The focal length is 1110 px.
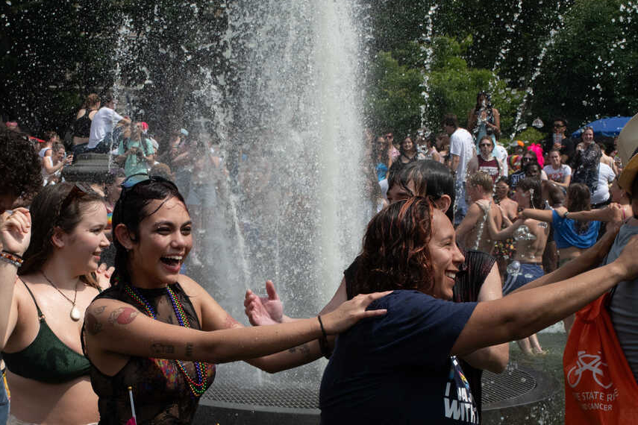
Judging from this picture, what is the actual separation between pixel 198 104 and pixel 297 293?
14.2 meters

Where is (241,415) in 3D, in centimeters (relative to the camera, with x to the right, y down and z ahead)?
(-49, 129, 697)

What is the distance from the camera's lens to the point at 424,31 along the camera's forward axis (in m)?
34.8

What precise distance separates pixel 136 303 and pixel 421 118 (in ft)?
74.2

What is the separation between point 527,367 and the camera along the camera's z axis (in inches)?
333

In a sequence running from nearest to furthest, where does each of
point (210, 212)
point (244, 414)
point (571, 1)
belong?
point (244, 414) → point (210, 212) → point (571, 1)

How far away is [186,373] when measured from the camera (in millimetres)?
3188

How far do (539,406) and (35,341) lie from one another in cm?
455

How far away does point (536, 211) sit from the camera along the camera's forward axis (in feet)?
34.3

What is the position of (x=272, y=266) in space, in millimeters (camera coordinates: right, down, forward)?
(-460, 537, 10999)

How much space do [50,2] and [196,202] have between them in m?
27.3

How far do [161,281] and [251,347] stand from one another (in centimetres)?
48

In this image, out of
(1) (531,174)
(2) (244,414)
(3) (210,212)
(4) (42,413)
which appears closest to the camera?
(4) (42,413)

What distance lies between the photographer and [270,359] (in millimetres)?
3407

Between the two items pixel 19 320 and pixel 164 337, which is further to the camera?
pixel 19 320

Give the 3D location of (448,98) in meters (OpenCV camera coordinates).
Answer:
(2.90, -2.55, 25.43)

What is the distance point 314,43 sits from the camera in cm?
1272

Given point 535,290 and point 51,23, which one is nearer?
point 535,290

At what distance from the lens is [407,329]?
2752 millimetres

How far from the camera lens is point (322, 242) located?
11.0 meters

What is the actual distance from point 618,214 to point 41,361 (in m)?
2.06

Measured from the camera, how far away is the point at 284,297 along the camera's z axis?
10219 mm

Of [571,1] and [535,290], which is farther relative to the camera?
[571,1]
